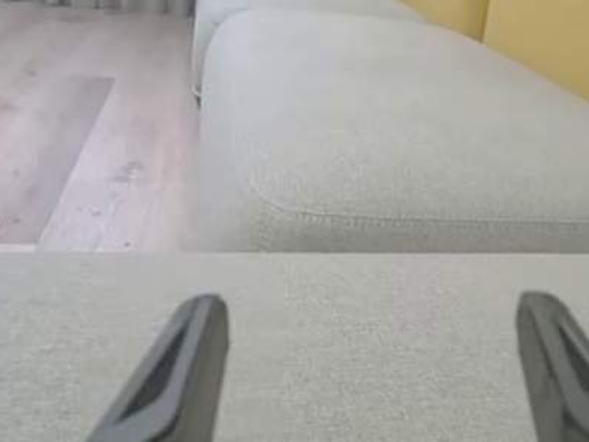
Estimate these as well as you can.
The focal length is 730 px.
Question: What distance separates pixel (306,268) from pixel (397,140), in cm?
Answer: Roughly 33.4 centimetres in a straight line.

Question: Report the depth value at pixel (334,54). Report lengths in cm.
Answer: Estimated at 104.1 centimetres.

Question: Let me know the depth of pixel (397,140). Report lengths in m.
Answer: I'd say 0.706 metres.

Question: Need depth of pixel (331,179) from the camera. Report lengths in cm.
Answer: Estimated at 63.5 centimetres.

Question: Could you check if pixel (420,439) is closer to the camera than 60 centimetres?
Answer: yes

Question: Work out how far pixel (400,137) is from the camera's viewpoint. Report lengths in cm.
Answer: About 71.4 centimetres.

